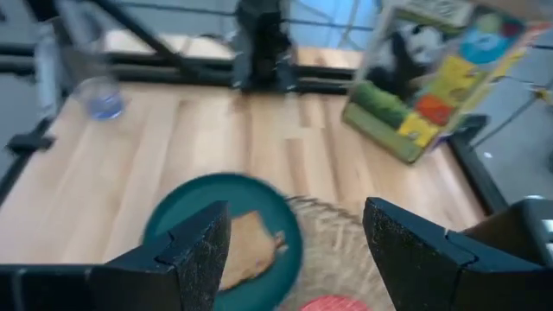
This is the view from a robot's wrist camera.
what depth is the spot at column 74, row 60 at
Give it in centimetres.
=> 40.7 cm
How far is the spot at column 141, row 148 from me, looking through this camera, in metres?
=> 0.456 m
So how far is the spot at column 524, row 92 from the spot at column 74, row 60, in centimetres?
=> 294.3 cm
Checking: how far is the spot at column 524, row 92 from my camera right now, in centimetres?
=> 221.0 cm
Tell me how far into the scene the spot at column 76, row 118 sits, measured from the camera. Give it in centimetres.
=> 47.7 cm
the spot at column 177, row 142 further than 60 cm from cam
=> No
